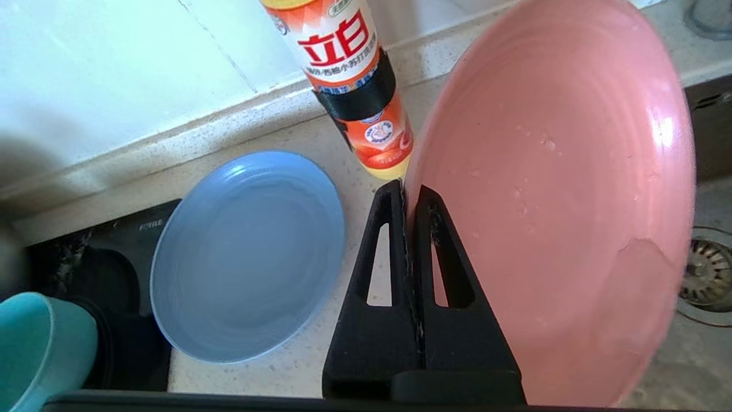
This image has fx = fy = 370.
From the look of it, the pink plate near (560,189) is 19cm from the camera.
The depth at the grey-blue plate near (245,257) is 37cm.
The detergent bottle near (348,74) has a depth from the camera of 25cm.
From where the picture was taken, the spot at (67,351) is about 32cm away.
The distance between the lens and the spot at (318,73) is 25cm.
The spot at (69,24) is at a depth of 32cm.
The distance between the lens and the spot at (525,310) is 19cm.
The spot at (460,20) sits 36cm from the camera.
